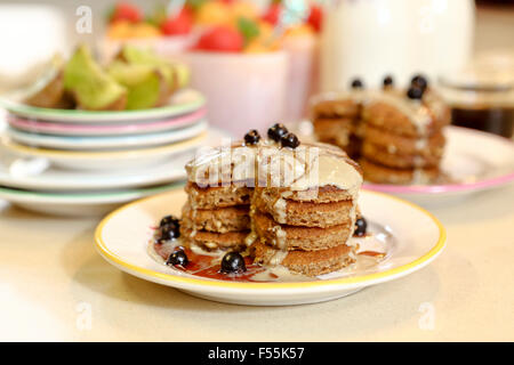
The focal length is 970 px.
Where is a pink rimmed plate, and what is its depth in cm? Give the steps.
Pixel: (105, 128)
Endpoints: (11, 126), (203, 116)
Span in pixels = √((203 − 11)² + (126 − 116)²) = 192 px
True span ≈ 14.7 cm
Depth = focal length × true span ÷ span in pixels = 970 × 14.7 ÷ 192 = 74.3 cm
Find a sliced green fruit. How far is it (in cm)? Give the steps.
Pixel: (161, 63)
Endpoints: (121, 49), (189, 79)
Span in pixels = √((189 − 121)² + (79 − 49)²) = 74 px
True span ≈ 6.3 cm
Depth = focal length × true span ÷ span in pixels = 970 × 6.3 ÷ 74 = 82.6 cm
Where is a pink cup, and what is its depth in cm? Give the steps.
Pixel: (241, 88)
Endpoints: (184, 59), (283, 103)
Span in pixels = √((283 − 184)² + (103 − 59)²) = 108 px
True span ≈ 10.2 cm
Depth = focal length × true span ÷ span in pixels = 970 × 10.2 ÷ 108 = 91.6 cm
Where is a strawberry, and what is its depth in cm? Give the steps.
Pixel: (222, 40)
Endpoints: (198, 41), (243, 39)
Span in pixels = √((243 − 198)² + (41 − 39)²) = 45 px
True span ≈ 4.3 cm
Depth = focal length × true span ÷ span in pixels = 970 × 4.3 ÷ 45 = 92.7 cm
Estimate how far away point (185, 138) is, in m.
0.78
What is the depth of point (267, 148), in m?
0.65
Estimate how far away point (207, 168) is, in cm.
65.1
